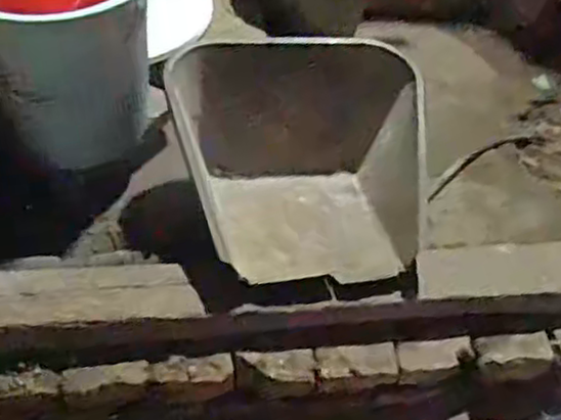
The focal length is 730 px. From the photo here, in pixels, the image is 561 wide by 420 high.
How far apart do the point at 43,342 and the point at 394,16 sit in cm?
129.3

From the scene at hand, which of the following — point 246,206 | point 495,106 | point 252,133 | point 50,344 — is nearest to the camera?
point 50,344

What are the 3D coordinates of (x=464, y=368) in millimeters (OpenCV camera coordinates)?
(286, 247, 1122)

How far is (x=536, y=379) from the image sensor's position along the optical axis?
3.661 feet

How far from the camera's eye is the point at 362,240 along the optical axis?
1.19 meters

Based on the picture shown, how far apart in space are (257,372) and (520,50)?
4.024 ft

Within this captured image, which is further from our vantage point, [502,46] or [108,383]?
[502,46]

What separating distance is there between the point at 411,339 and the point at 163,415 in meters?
0.39

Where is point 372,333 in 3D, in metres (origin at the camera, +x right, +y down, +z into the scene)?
(0.137, 0.185, 1.078)

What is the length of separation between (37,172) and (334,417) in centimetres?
65.2

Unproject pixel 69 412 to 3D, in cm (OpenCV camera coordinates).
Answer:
(-29.5, 28.3, 100.7)

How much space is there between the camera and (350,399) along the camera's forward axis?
1.07 metres

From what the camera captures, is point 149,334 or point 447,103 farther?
point 447,103

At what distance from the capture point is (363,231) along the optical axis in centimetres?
126.7

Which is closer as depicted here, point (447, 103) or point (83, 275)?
point (83, 275)

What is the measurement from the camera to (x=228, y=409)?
107.4 centimetres

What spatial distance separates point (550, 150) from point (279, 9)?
29.00 inches

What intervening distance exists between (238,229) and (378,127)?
1.152 feet

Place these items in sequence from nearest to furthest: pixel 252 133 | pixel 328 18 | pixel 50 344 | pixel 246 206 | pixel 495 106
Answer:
pixel 50 344 → pixel 246 206 → pixel 252 133 → pixel 328 18 → pixel 495 106

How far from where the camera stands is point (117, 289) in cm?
109.0

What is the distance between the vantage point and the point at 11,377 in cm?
98.2

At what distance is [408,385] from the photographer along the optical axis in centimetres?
109.2

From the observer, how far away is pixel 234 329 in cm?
109.8
